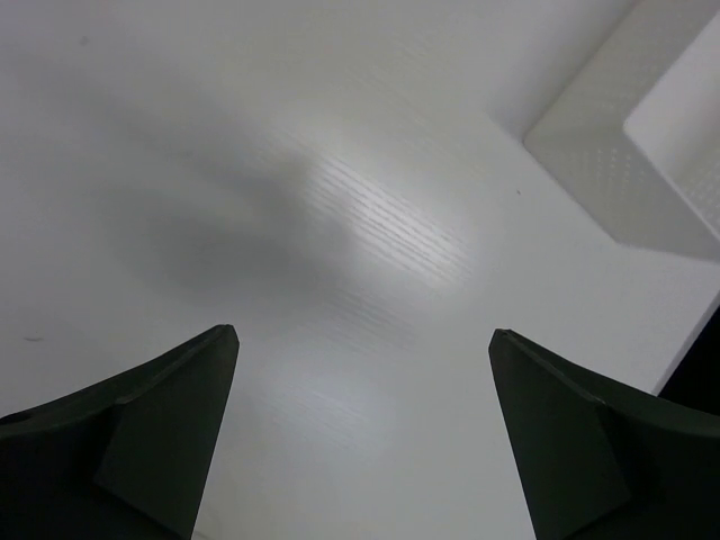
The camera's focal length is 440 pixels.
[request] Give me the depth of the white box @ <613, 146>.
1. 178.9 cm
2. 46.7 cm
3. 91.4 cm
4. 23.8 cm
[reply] 4. 23.8 cm
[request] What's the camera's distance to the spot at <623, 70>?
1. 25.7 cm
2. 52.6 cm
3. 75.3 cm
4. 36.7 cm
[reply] 1. 25.7 cm
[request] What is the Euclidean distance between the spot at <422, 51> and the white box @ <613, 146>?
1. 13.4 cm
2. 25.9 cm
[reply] 1. 13.4 cm
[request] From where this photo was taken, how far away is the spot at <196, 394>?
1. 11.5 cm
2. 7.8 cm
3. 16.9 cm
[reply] 1. 11.5 cm
